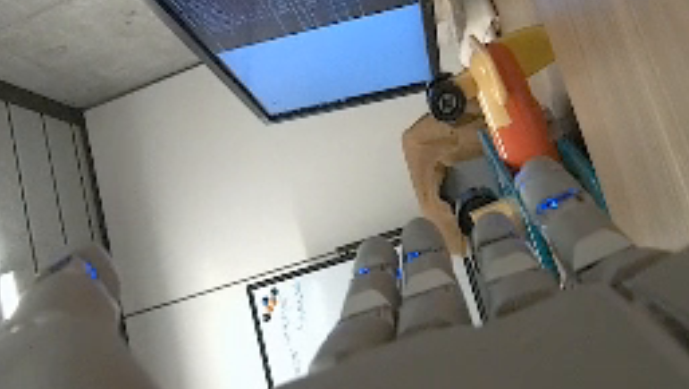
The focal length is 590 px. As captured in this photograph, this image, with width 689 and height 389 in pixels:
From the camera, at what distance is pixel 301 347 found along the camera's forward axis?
2.087 m

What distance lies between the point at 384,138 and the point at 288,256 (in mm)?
571

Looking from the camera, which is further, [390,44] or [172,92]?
[172,92]

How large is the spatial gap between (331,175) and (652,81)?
201.9 cm

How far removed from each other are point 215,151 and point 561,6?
83.34 inches

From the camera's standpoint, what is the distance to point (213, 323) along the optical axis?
239.8 centimetres

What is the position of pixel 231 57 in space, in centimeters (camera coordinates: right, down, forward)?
(-18.9, -20.6, 95.4)

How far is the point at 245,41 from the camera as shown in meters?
0.911

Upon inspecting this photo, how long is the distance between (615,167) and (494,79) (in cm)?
18.0

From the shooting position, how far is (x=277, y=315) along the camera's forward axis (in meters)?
2.116

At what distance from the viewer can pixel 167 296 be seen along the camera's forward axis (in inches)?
95.34

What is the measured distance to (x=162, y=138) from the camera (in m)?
2.518

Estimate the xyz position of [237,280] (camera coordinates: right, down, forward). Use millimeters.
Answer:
(-446, 318, 2381)

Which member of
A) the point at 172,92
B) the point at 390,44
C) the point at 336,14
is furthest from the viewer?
the point at 172,92

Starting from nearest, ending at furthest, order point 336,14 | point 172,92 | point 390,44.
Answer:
1. point 336,14
2. point 390,44
3. point 172,92

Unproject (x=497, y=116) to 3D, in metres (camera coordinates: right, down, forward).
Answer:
(0.157, -0.076, 0.646)

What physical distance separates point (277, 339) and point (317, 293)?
0.209m

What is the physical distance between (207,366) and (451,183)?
122.9 cm

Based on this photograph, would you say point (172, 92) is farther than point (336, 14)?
Yes

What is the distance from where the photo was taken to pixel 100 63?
88.59 inches

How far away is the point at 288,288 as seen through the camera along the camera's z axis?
212.1 cm

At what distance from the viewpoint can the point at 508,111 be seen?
632 mm
